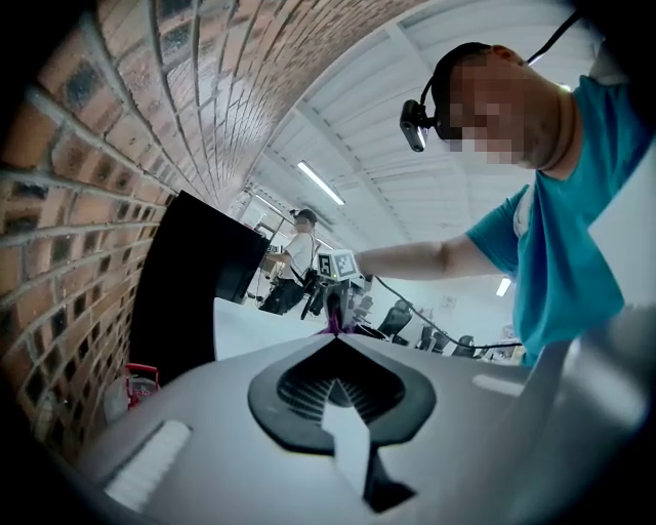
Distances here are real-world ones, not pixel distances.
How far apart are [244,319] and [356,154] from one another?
2632mm

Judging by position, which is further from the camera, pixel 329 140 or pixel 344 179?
pixel 344 179

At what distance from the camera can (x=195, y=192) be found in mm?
594

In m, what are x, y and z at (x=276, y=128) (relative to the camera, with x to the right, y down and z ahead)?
(-0.767, -1.850, 1.735)

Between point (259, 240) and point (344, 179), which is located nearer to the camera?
point (259, 240)

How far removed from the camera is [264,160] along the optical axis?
3.34 meters

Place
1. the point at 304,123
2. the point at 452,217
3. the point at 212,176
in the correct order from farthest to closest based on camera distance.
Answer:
1. the point at 452,217
2. the point at 304,123
3. the point at 212,176

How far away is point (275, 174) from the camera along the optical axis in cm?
386.2

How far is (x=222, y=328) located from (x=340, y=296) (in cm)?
35.7

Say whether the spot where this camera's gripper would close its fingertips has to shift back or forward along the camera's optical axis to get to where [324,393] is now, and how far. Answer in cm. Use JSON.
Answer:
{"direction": "back", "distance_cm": 3.1}

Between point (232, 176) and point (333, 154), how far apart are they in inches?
68.88

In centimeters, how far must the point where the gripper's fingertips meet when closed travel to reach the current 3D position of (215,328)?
43.4

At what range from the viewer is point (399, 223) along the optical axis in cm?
338.7

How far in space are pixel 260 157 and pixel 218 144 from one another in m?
3.69

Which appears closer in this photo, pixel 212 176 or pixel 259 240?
pixel 259 240

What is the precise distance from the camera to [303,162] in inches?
92.19

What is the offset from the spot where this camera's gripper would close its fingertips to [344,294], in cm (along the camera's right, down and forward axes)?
(2.5, 2.8, 24.4)

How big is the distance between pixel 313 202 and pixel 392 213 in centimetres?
240.2

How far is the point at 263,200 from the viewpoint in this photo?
512.4 cm

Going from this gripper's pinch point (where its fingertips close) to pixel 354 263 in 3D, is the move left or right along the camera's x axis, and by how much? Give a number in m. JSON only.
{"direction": "right", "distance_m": 0.048}

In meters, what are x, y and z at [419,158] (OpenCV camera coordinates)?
(1.186, -1.358, 1.691)

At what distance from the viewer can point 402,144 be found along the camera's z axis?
1.63m

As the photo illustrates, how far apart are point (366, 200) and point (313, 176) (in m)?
1.30

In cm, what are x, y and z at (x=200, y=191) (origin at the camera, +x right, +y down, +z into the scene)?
(-72.5, -38.3, 67.3)

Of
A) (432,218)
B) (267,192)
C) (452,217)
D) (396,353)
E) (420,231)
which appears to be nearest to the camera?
(396,353)

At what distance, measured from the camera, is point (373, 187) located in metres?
2.65

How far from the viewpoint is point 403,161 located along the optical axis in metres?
1.88
